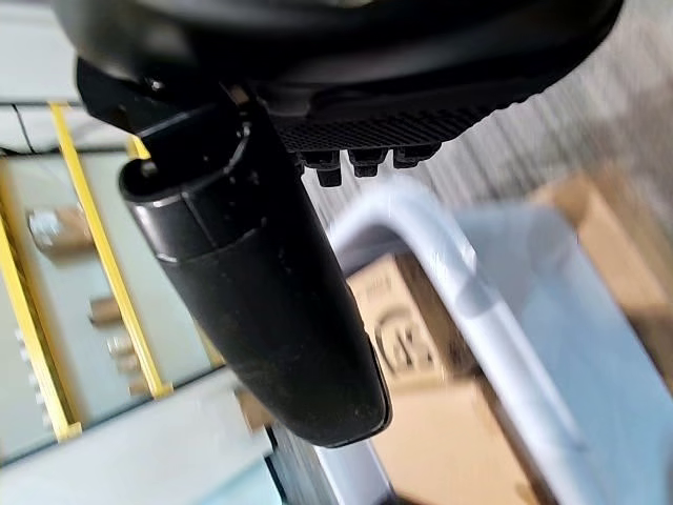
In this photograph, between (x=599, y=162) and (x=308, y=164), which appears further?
(x=599, y=162)

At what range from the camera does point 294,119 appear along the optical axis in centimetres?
6.7

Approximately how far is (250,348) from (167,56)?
0.054 m

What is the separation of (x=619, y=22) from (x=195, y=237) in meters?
0.633

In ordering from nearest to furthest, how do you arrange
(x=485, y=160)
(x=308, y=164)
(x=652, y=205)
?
1. (x=308, y=164)
2. (x=652, y=205)
3. (x=485, y=160)

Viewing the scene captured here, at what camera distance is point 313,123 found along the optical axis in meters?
0.070

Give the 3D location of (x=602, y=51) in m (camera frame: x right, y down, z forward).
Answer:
(0.375, -0.297, 0.442)

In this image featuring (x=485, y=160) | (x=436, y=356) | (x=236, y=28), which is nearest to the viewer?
(x=236, y=28)

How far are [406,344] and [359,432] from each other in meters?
0.261

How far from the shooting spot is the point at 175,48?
0.045 meters

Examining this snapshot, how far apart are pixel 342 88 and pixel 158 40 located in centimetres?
2.8

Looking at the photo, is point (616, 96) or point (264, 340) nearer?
point (264, 340)

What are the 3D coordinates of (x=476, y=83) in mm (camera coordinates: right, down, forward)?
(24, -31, 55)

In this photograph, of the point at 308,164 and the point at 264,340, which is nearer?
the point at 264,340

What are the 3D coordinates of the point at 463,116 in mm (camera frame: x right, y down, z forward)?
(26, -30, 66)

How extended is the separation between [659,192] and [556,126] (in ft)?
0.555

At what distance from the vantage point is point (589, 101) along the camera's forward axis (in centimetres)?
46.8

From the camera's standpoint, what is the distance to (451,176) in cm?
67.6

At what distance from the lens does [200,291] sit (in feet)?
0.204

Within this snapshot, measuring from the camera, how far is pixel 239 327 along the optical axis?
67mm

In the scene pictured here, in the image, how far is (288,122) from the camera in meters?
0.069

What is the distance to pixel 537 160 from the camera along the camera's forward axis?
0.542m

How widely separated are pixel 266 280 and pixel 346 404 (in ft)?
0.139
